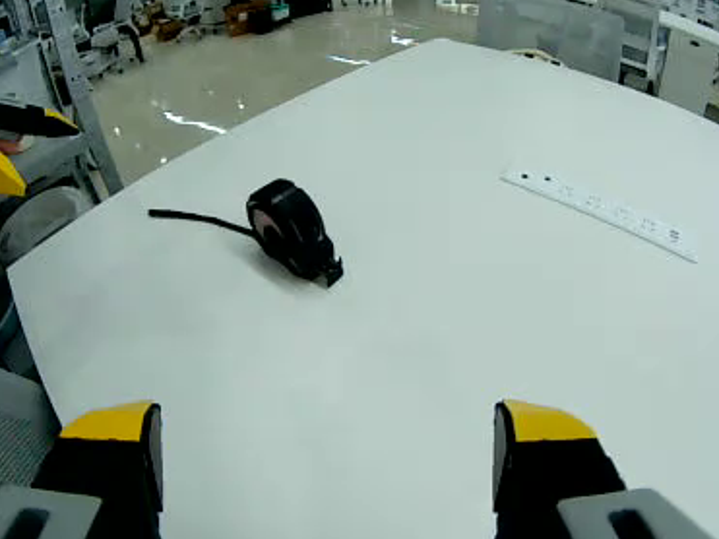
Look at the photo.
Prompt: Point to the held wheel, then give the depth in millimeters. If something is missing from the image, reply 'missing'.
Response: missing

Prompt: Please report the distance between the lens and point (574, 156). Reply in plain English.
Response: Roughly 555 millimeters.

